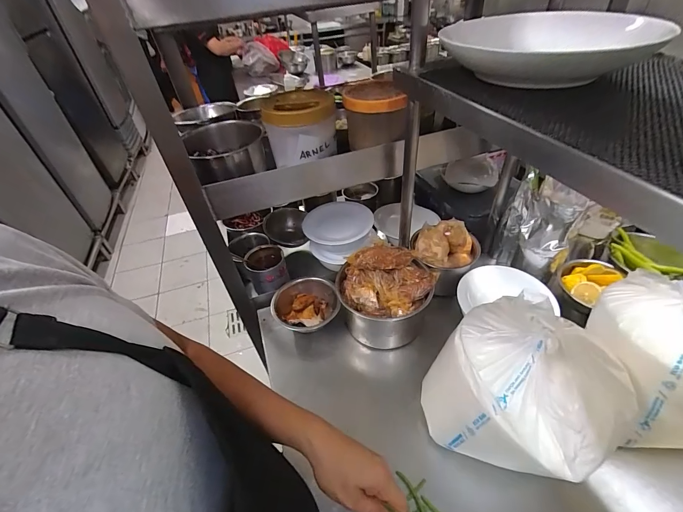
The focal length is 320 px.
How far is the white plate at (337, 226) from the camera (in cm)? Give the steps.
Edges: (302, 225), (374, 221)
Real size ≈ 19.5 cm
Size in the image = √((374 - 302)² + (225 - 221)²) = 72 px
Depth = focal length × real size / size in the image = 320 × 19.5 / 72 = 86.7 cm
